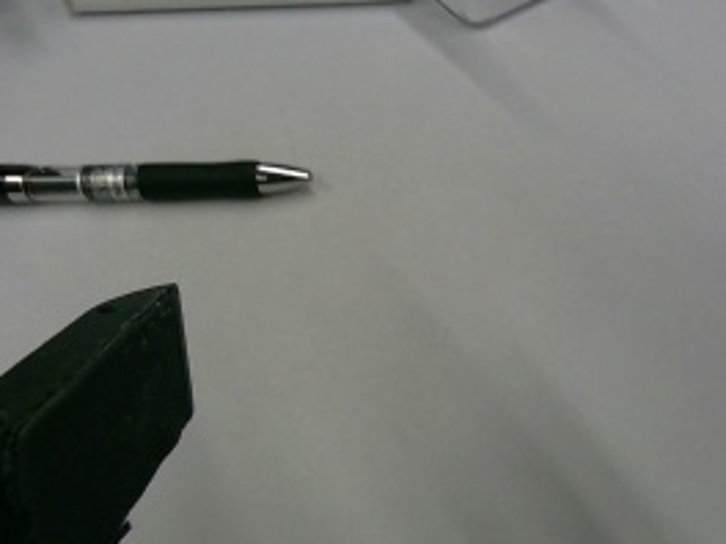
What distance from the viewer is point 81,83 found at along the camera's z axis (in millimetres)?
237

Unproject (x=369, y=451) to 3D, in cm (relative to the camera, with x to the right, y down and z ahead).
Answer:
(0.2, 4.4, 14.8)

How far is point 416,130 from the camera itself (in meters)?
0.204

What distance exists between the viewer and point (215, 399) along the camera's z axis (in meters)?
0.160

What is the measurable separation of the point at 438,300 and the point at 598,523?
0.069 metres

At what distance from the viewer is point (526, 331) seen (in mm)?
160

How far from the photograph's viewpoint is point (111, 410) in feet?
0.244

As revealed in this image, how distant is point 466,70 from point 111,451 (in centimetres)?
18.6

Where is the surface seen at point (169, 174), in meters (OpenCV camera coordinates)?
(-0.060, -0.031, 0.192)

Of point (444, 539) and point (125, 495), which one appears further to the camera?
point (444, 539)

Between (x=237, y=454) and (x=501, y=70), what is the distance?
15.9 cm

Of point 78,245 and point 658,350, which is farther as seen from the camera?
point 78,245

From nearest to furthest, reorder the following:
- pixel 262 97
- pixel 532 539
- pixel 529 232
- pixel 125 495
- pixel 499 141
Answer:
pixel 125 495 < pixel 532 539 < pixel 529 232 < pixel 499 141 < pixel 262 97

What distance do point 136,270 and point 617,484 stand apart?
5.75 inches

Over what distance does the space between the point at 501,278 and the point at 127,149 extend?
0.449 ft

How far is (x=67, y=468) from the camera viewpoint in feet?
0.218

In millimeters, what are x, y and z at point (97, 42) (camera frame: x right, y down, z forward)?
(-107, -93, 250)

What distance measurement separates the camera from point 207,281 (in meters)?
0.181

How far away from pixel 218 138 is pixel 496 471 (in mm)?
144

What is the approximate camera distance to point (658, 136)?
0.625 feet

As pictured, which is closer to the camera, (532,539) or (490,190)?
(532,539)

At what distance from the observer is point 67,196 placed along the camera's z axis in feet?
0.652

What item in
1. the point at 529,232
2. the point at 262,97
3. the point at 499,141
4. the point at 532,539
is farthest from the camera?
the point at 262,97
